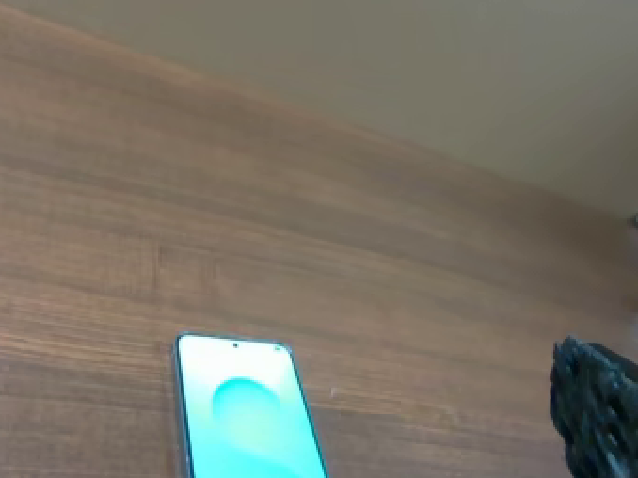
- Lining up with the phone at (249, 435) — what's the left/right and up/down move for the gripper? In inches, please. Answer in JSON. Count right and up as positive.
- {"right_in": -0.6, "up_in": -7.0}
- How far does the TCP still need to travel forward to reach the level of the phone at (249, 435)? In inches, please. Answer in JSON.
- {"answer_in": 5.2}
